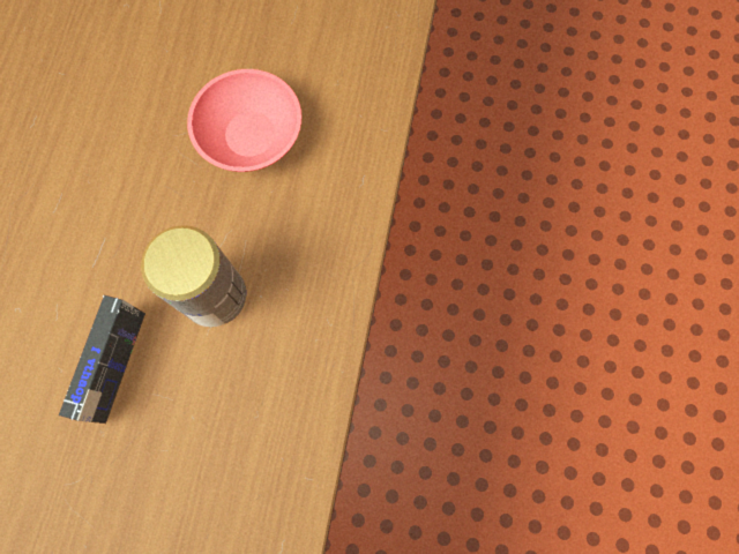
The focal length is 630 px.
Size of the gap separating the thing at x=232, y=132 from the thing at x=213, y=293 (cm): 9.0
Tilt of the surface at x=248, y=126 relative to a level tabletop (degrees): 0
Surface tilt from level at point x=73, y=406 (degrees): 0
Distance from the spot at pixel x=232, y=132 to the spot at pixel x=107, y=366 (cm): 27.7
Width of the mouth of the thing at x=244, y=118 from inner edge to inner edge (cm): 10.9
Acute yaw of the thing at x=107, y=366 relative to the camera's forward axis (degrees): 17
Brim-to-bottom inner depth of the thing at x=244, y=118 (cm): 3.2
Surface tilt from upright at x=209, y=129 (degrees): 46
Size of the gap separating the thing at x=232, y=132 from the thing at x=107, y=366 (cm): 16.1
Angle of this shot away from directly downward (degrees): 16
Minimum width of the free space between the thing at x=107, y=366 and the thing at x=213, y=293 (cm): 3.8
